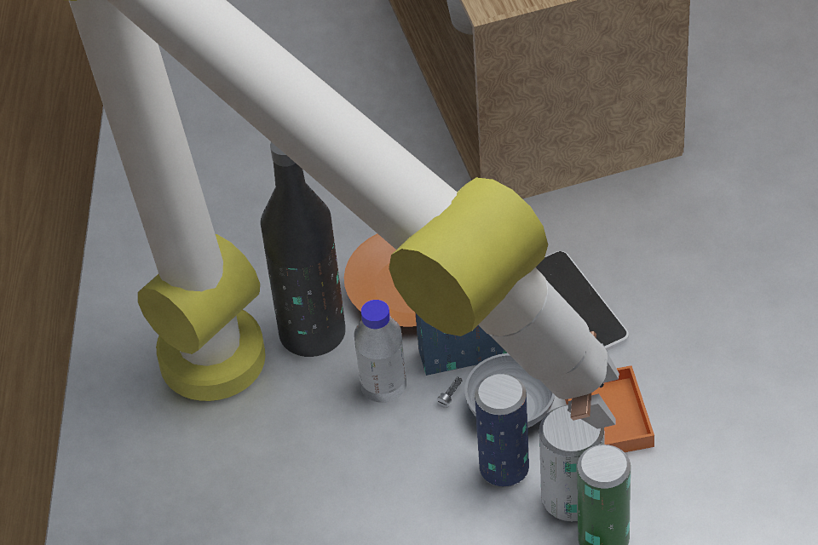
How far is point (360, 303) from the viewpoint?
2.547 m

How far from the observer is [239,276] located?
2.420 meters

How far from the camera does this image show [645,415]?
2416mm

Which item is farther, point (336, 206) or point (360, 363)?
point (336, 206)

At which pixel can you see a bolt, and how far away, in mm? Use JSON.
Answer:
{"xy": [446, 396], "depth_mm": 2457}

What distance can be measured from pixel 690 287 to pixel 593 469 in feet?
1.291

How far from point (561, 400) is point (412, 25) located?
626 mm

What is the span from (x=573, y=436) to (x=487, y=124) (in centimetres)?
44.0

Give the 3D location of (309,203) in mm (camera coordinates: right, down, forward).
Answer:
(-104, -73, 2373)

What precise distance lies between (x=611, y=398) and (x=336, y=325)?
12.42 inches

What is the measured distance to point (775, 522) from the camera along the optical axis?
234.0 cm

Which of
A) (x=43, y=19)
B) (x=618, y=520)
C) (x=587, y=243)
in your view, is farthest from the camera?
(x=43, y=19)

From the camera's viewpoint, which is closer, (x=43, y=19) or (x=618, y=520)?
(x=618, y=520)

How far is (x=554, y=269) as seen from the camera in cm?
257.6

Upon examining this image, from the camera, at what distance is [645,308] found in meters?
2.540

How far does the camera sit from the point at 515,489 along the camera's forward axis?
2388 millimetres

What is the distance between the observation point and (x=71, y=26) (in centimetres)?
428.9

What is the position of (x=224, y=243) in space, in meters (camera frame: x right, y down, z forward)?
(-0.198, -0.031, 2.426)
